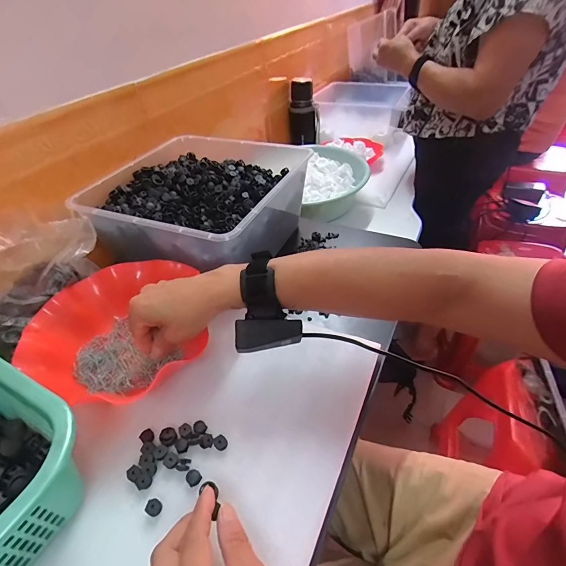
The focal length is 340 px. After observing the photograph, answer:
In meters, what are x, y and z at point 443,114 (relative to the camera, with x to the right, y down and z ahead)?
(0.367, -0.387, 0.790)

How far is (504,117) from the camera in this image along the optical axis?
0.762 meters

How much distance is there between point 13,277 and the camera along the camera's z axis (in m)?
0.478

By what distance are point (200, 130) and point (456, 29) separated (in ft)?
2.950

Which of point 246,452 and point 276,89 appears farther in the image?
point 276,89

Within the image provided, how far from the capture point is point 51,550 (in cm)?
30.6

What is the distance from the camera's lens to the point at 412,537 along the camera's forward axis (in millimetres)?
419

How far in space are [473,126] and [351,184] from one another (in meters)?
0.289

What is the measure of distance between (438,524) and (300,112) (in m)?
1.050

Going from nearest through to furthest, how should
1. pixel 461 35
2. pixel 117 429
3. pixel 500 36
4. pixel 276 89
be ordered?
pixel 117 429 → pixel 500 36 → pixel 461 35 → pixel 276 89

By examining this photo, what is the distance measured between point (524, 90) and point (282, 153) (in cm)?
55.1

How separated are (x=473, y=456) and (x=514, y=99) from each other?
3.216ft

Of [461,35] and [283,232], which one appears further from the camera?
[461,35]

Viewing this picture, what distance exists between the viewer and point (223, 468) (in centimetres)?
34.3

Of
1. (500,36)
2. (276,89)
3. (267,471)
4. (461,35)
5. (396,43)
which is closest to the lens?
(267,471)

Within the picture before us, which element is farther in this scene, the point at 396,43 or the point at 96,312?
the point at 396,43

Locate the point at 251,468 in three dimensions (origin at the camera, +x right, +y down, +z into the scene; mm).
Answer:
(-32, 184, 342)

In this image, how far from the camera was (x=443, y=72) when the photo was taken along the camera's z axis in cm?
71.2

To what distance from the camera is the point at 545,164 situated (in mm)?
1649

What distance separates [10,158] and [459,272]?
0.553m

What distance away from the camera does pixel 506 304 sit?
280 mm

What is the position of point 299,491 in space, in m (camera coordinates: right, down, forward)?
(0.015, 0.197, 0.326)

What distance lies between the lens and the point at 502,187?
1.305 m
